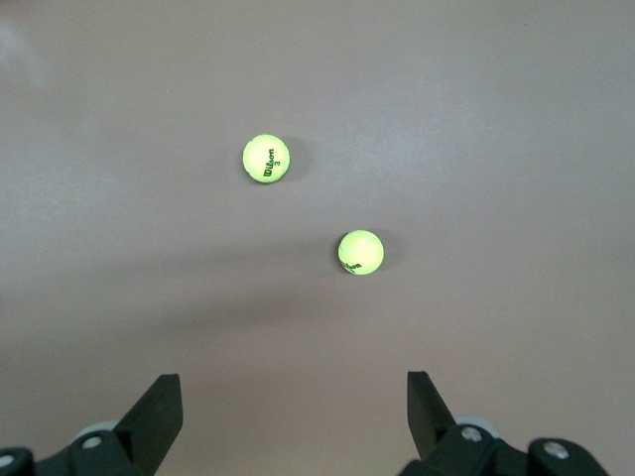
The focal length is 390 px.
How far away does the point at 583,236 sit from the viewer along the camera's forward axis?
60.9cm

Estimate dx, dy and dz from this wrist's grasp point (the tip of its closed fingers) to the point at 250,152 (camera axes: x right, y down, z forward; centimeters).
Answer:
(-8.8, -18.5, 38.4)

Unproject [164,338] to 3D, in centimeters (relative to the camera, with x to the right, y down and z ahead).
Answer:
(-26.0, 16.6, 64.0)

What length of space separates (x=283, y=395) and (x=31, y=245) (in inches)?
19.06

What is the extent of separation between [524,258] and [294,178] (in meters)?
0.39

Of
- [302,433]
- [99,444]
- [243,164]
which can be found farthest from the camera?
[302,433]

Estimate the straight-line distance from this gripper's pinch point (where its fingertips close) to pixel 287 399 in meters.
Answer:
0.53

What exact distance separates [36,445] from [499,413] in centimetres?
80.3

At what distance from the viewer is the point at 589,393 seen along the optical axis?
0.64m

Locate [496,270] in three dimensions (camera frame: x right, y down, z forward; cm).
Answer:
(28.6, 5.0, 61.8)

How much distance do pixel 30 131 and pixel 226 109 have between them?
31.6cm

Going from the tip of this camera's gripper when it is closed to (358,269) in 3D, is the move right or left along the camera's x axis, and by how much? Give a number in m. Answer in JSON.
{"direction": "right", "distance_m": 0.068}

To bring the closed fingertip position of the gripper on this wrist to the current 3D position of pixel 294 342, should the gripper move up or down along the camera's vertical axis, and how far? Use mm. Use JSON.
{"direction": "down", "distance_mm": 111}

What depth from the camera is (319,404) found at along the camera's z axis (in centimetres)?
65.0

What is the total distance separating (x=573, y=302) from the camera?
62.3 cm

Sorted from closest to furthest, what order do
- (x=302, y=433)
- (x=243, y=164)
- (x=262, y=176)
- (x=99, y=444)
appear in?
(x=99, y=444) < (x=262, y=176) < (x=243, y=164) < (x=302, y=433)

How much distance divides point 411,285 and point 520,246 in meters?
0.18

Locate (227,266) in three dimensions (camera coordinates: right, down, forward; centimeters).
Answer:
(-14.9, 4.3, 62.4)

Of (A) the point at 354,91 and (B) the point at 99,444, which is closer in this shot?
(B) the point at 99,444

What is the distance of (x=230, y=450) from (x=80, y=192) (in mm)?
501

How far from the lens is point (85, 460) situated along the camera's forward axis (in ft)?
0.32

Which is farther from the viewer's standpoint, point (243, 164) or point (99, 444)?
point (243, 164)

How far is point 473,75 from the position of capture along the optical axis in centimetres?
58.2

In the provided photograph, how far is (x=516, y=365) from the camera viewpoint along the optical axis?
63.7cm

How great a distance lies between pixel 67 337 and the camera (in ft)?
2.10

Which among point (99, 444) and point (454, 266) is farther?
point (454, 266)

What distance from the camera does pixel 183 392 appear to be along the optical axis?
2.131ft
